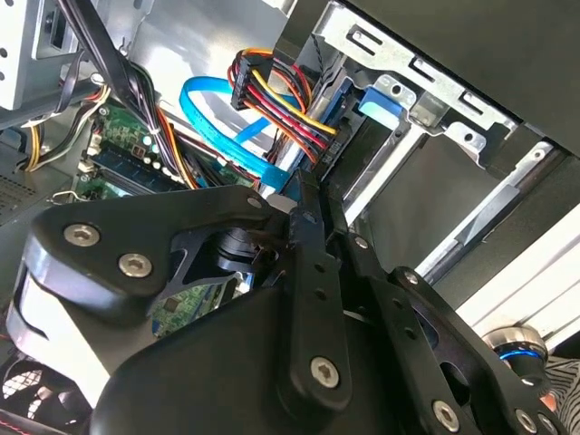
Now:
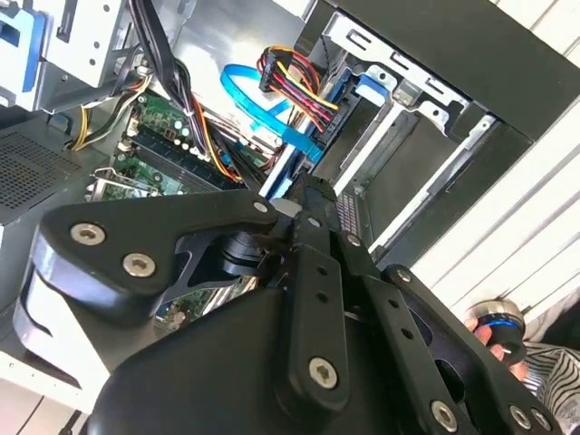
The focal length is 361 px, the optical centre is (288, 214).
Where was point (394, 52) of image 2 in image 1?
[415, 57]
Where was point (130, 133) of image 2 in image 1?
[90, 152]
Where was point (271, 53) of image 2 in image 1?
[244, 60]
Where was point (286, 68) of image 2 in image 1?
[265, 78]
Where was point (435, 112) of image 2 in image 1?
[467, 137]
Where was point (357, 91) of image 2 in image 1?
[361, 109]
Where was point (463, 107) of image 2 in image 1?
[509, 131]
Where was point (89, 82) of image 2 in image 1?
[0, 102]
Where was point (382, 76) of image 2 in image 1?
[396, 89]
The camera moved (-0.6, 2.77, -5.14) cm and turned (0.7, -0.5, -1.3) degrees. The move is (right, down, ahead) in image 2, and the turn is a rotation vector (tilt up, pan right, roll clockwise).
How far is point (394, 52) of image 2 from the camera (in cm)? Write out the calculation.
Match in image 1: (415, 57)
Lens distortion: small
With the camera's turn undone = (415, 57) rotated by (-0.7, 0.5, 1.3) degrees = (421, 65)
Disparity in x = 421 − 394 = 27 px
Pixels from centre = 421 − 288 = 133 px
Depth = (focal length × move right − pixels from centre × move ahead) ÷ disparity = (361 × (-0.6) − 133 × (-5.14)) ÷ 27 = (-216.6 − (-683.62)) ÷ 27 = 467.02 ÷ 27 = 17.3 cm
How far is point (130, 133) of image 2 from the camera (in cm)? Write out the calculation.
Match in image 1: (90, 152)
Lens distortion: small
With the camera's turn undone = (90, 152) rotated by (-0.7, 0.5, 1.3) degrees = (96, 152)
Disparity in x = 96 − 130 = -34 px
Pixels from centre = 96 − 288 = -192 px
Depth = (focal length × move right − pixels from centre × move ahead) ÷ disparity = (361 × (-0.6) − (-192) × (-5.14)) ÷ (-34) = (-216.6 − 986.88) ÷ (-34) = -1203.48 ÷ (-34) = 35.4 cm
